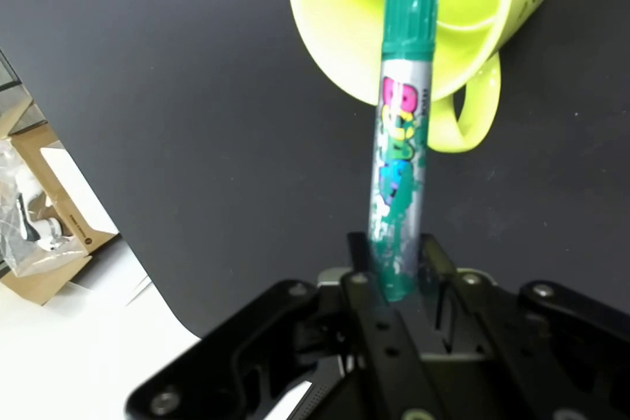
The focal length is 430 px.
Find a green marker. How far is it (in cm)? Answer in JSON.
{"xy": [400, 137], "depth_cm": 14.7}
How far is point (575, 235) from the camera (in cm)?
26.6
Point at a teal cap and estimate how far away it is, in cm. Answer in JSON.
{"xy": [413, 41], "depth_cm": 13.9}
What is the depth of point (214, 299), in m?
0.665
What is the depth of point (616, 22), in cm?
19.9
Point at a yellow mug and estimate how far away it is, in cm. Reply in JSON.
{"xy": [340, 24], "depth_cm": 19.1}
